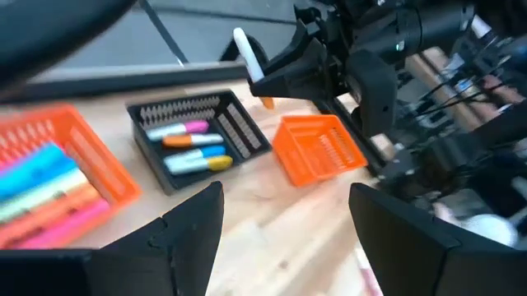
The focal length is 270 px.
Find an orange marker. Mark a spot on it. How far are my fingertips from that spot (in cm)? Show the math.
Where the fingertips would meet: pixel (290, 197), depth ≈ 11.0 cm
Orange marker: pixel (41, 218), depth ≈ 22.0 cm
Ahead = object depth − fingertip depth = 22.0 − 11.0 = 11.0 cm
Right of the fingertips ≈ -19.7 cm
Down from the fingertips ≈ 3.8 cm
Straight-line distance = √(ahead² + right² + down²) = √(11.0² + (-19.7)² + 3.8²) = 22.9 cm
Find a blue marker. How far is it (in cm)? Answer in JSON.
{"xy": [211, 151], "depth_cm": 36.1}
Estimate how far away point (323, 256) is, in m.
0.380
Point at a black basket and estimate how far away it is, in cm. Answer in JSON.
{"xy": [216, 107], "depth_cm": 39.3}
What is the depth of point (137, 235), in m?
0.064
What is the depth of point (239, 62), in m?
0.533
